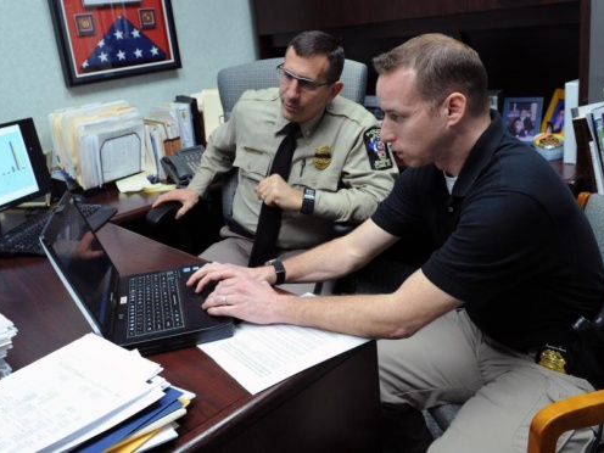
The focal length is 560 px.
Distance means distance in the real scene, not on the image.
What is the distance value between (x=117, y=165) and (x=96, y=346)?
4.61 feet

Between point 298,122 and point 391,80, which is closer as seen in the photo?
point 391,80

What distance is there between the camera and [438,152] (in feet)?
4.00

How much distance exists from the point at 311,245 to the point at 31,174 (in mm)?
1023

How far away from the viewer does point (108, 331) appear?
3.48 feet

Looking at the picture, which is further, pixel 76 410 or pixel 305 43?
pixel 305 43

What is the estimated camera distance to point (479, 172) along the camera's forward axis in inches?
46.0

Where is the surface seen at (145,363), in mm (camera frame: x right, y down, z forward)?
(-260, 228, 922)

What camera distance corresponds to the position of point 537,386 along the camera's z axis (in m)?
1.19

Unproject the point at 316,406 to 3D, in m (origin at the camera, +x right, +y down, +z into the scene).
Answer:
(0.03, 0.33, 1.03)

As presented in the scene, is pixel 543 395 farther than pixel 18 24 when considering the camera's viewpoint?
No

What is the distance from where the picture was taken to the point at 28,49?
2307 millimetres

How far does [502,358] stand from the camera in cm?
130

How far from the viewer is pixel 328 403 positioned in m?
1.06

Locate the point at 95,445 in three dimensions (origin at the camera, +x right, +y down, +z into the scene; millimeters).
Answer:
(-288, 305, 770)

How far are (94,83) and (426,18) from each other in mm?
1478

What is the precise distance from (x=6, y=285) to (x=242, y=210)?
0.88 m

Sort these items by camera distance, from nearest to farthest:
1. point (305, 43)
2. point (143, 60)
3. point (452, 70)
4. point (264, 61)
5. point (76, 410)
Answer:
point (76, 410) < point (452, 70) < point (305, 43) < point (264, 61) < point (143, 60)

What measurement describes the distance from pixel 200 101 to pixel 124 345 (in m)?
1.84

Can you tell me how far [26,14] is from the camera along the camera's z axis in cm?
227

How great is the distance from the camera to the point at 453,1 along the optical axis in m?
2.14

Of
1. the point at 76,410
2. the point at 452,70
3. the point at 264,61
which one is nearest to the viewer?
the point at 76,410

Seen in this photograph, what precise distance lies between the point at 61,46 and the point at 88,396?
6.51ft
